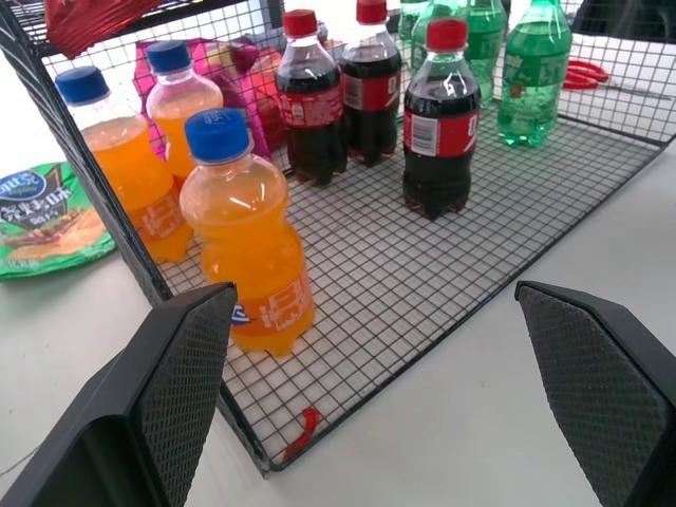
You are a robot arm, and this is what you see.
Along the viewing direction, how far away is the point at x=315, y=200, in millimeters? around 414 millimeters
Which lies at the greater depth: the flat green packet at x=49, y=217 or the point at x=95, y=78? the flat green packet at x=49, y=217
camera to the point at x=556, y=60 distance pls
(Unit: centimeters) around 38.8 centimeters
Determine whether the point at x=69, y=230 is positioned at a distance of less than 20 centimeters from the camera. no
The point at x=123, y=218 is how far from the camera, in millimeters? around 151 millimeters
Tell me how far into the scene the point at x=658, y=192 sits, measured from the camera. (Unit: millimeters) around 377 millimeters
